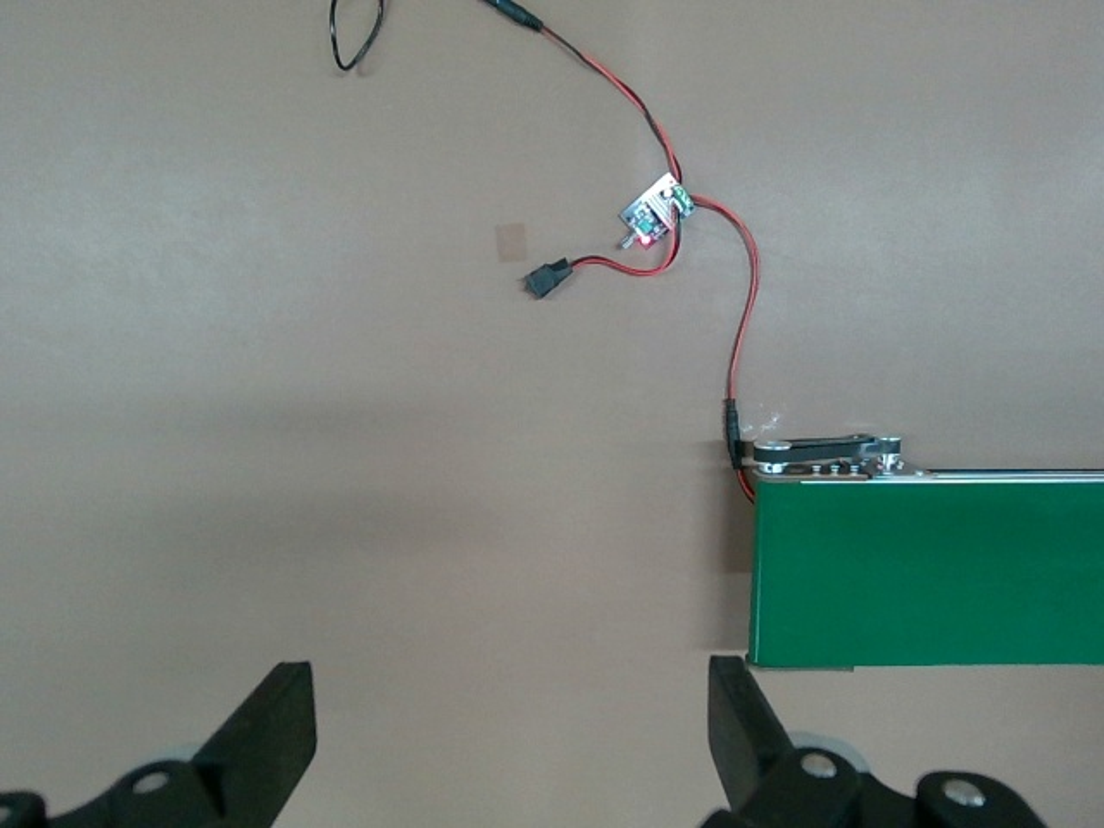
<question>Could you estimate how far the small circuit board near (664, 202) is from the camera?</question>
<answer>The depth is 52.3 centimetres.</answer>
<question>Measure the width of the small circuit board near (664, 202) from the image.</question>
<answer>Looks like 3.4 centimetres.</answer>
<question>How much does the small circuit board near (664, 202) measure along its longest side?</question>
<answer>6.3 centimetres or so.</answer>
